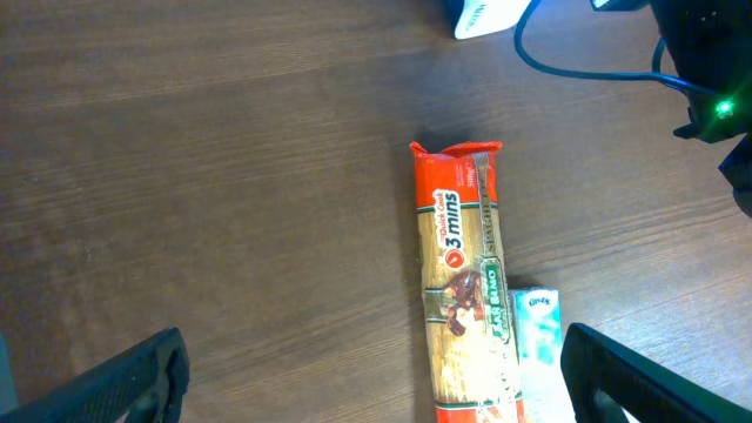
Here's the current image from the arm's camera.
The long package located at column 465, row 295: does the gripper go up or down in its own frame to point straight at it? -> down
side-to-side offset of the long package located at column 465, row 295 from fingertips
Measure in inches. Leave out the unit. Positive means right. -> +3
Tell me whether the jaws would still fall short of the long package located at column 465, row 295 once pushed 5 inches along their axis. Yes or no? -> yes
